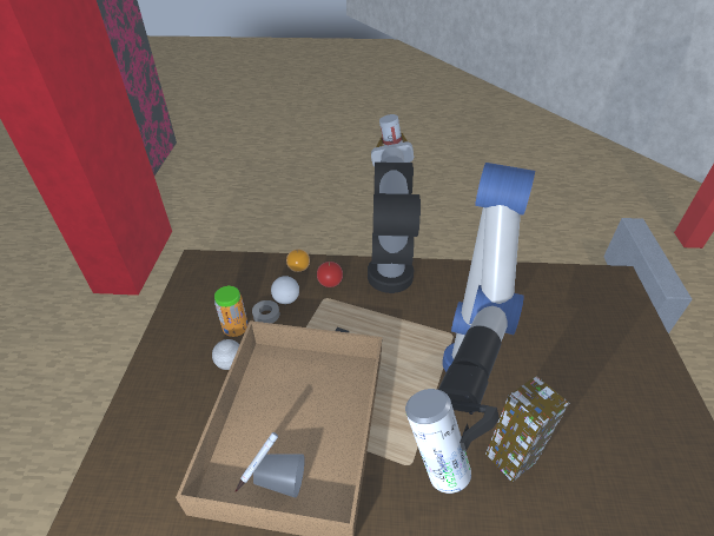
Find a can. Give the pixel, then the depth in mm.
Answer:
(438,439), 546 mm

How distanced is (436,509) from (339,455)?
0.202 metres

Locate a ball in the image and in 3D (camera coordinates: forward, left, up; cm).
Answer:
(225,353), at (104.1, 28.3, -18.6)

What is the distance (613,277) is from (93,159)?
183.9 cm

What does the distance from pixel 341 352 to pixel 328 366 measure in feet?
0.150

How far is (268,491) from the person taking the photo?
34.56 inches

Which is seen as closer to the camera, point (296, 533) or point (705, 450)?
point (296, 533)

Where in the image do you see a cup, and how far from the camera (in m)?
(281, 474), 0.835 m

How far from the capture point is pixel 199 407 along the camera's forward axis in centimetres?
101.2

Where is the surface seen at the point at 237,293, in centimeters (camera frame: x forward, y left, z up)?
(109.4, 27.0, -5.9)

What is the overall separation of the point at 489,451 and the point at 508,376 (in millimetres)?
205

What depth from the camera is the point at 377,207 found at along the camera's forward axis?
3.450 feet

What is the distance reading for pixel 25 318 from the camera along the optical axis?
7.054ft

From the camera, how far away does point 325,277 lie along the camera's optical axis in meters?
1.239

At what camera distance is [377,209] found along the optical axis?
3.448 ft

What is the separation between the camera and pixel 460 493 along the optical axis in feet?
2.892

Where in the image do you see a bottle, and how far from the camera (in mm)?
[390, 130], 1478 mm

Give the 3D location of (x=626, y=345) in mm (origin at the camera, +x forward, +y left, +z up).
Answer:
(1138, -626, -182)

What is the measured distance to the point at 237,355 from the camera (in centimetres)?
102.0

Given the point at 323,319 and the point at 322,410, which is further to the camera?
the point at 323,319

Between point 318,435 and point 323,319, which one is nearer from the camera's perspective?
point 318,435
